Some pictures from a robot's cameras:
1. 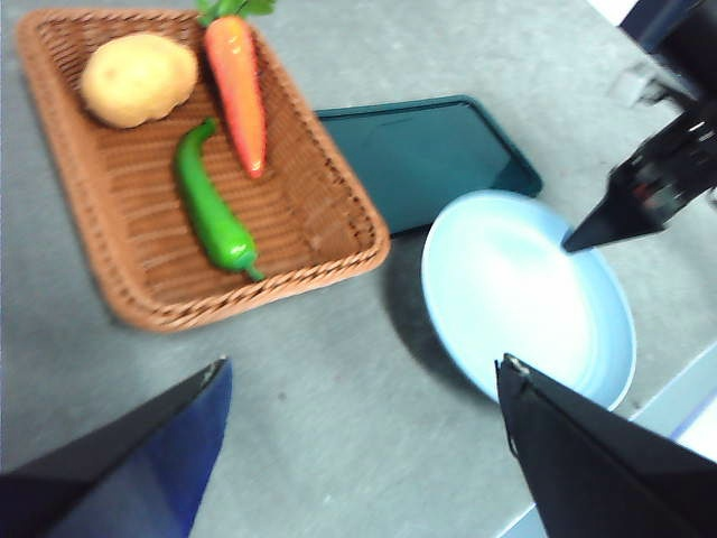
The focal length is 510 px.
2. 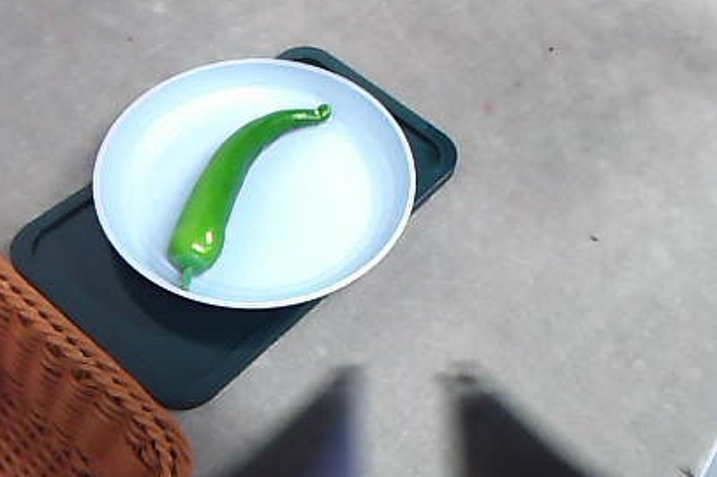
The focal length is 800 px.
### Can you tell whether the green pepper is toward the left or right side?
left

